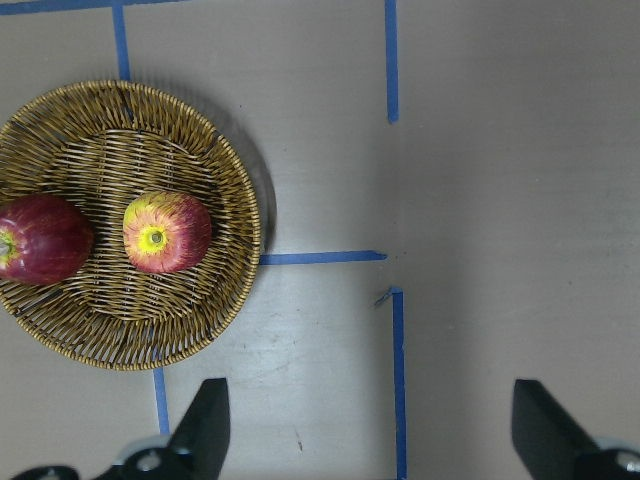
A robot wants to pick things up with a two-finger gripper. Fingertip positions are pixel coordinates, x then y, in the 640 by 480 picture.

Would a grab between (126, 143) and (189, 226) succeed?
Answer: No

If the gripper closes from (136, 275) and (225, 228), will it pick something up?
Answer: Yes

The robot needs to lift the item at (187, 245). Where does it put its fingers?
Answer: [[168, 181], [171, 277]]

